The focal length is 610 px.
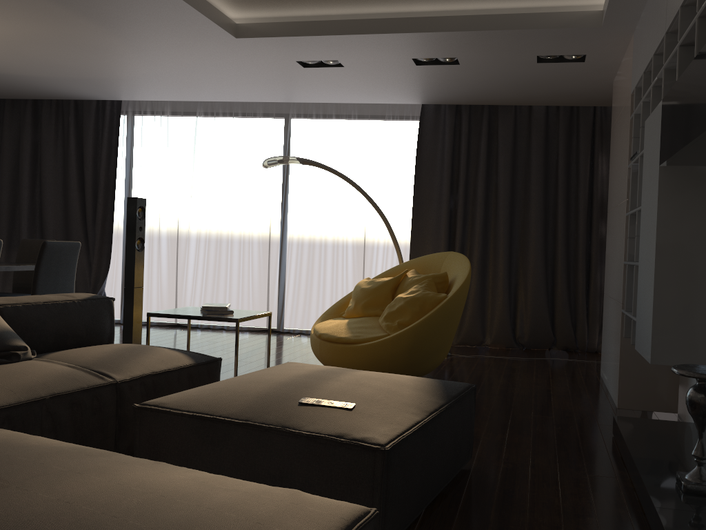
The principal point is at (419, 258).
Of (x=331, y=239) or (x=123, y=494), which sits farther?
(x=331, y=239)

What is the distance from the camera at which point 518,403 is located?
13.4ft

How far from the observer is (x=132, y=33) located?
4.43m

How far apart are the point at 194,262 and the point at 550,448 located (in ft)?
16.9

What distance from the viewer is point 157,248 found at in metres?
7.06

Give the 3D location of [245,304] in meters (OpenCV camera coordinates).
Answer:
(-1.99, 0.52, 6.94)

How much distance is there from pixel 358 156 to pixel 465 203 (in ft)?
4.50

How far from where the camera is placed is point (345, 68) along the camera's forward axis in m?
5.09

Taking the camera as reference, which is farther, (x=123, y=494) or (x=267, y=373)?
(x=267, y=373)

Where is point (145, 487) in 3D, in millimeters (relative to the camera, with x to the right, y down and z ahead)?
(-646, 537, 1426)

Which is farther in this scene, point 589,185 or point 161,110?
point 161,110

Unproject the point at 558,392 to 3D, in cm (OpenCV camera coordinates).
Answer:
(102, 98, 447)

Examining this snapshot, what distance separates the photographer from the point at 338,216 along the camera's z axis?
681cm

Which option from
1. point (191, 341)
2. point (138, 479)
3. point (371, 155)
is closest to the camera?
point (138, 479)

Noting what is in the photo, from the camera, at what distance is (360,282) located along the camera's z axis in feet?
16.9

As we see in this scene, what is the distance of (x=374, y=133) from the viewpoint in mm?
6765

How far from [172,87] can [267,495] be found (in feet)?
17.9

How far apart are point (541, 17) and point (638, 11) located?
628mm

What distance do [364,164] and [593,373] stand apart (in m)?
3.31

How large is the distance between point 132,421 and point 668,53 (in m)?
3.00

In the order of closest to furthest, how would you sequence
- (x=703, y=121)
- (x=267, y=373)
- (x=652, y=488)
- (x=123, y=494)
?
(x=123, y=494)
(x=703, y=121)
(x=652, y=488)
(x=267, y=373)

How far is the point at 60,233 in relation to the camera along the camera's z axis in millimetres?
7012

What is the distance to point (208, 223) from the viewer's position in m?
6.99
